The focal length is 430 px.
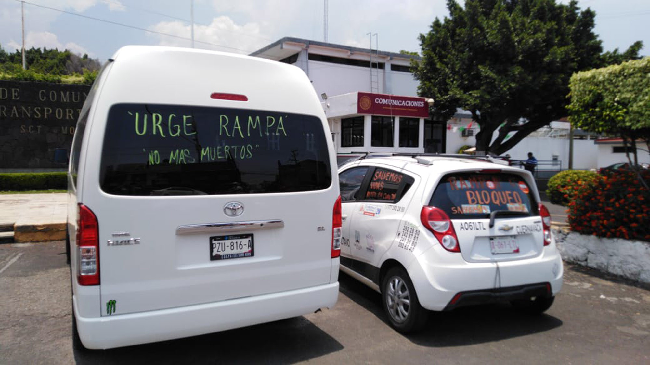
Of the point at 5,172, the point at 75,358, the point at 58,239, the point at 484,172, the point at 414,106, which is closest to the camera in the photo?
the point at 75,358

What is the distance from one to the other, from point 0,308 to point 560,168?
34901 millimetres

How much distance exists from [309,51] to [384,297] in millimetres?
29095

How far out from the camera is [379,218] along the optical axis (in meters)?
4.68

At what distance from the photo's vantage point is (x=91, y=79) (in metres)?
17.0

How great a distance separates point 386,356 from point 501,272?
1.31 meters

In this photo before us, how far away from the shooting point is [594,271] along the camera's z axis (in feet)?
20.9

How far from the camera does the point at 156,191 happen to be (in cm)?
306

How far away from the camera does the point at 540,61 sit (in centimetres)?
1780

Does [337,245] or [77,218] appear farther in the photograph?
[337,245]

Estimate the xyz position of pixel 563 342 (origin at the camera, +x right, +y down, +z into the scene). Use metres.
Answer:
(2.24, 1.50, 4.06)

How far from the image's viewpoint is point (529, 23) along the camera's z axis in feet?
58.7

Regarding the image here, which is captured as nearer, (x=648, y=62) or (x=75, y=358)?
(x=75, y=358)

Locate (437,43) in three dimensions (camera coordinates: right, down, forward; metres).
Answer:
(5.39, -6.66, 20.78)

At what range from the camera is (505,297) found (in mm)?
3986

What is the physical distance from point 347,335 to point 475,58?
17699 millimetres

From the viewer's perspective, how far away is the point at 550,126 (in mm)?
27141

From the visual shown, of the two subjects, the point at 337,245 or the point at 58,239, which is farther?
the point at 58,239

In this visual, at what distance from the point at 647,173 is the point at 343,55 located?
1133 inches

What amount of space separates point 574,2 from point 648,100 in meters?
16.7

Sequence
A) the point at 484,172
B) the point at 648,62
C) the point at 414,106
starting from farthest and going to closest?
the point at 414,106, the point at 648,62, the point at 484,172

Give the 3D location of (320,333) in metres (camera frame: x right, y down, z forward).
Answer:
(-0.04, 1.45, 4.15)

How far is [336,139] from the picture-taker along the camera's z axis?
24.2 m
